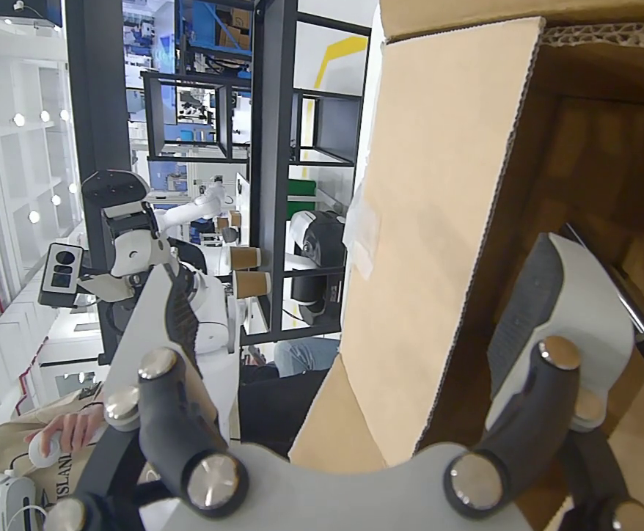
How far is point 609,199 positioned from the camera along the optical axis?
215 millimetres

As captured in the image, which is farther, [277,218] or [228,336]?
[277,218]

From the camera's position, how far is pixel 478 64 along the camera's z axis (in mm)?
122

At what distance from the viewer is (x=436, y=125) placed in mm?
152

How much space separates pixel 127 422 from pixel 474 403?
249 mm

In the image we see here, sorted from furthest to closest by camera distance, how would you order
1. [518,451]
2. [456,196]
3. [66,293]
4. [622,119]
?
[66,293], [622,119], [456,196], [518,451]

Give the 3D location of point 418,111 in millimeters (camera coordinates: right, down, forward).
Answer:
(45, -73, 164)

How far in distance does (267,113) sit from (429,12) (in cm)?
74.5

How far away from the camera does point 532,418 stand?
63 millimetres

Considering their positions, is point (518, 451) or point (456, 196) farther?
point (456, 196)

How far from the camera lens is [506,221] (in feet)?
0.881

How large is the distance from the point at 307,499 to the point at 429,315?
119 mm

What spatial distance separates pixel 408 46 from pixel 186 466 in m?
0.188

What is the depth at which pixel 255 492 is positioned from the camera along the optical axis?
0.066 metres

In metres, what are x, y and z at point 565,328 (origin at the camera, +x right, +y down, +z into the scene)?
(0.048, 0.014, 0.068)

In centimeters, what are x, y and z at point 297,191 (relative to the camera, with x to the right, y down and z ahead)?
(-16.1, -39.3, 206.0)

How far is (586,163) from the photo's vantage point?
226mm

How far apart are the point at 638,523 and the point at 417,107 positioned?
0.161 m

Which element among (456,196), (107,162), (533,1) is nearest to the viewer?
(533,1)

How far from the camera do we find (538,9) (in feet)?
0.312

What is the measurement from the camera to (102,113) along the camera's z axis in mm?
658

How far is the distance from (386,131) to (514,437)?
173 millimetres

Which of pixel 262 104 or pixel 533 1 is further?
pixel 262 104
